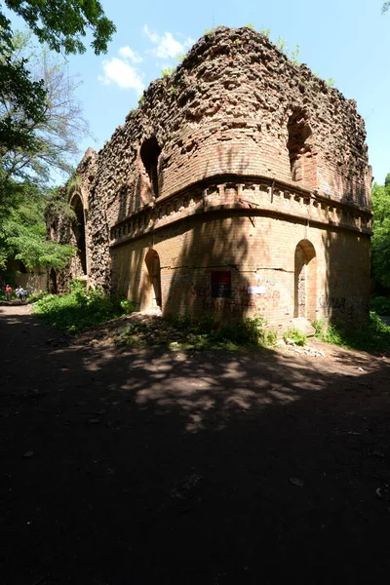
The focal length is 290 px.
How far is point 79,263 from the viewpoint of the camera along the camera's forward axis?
2017cm

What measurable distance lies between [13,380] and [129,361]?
2.10 metres

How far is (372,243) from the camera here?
945 inches

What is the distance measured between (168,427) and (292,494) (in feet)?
5.20

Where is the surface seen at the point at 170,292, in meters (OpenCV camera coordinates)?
(-0.77, -0.02, 9.16)

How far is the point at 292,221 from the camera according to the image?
8445 millimetres

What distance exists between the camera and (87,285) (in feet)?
57.2

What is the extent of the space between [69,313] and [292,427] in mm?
11247

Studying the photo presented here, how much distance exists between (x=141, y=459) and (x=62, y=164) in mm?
16224

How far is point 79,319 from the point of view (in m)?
11.4

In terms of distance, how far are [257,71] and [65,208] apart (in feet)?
43.2

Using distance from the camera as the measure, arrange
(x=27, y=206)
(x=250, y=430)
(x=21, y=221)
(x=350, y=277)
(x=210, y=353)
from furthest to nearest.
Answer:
(x=21, y=221), (x=27, y=206), (x=350, y=277), (x=210, y=353), (x=250, y=430)

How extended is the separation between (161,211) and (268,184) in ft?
11.9

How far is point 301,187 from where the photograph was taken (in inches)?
340

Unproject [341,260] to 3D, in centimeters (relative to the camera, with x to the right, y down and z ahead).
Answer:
(509, -110, 1023)

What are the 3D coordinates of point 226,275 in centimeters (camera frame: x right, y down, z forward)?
(82, -44, 760)

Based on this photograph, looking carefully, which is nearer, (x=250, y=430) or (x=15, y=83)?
(x=250, y=430)

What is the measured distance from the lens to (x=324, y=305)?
31.6 ft

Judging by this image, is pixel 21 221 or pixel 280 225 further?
pixel 21 221

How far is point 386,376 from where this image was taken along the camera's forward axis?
242 inches

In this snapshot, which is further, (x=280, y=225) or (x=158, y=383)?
(x=280, y=225)

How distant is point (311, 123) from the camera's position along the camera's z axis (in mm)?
9406

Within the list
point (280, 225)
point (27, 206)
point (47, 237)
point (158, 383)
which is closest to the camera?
point (158, 383)
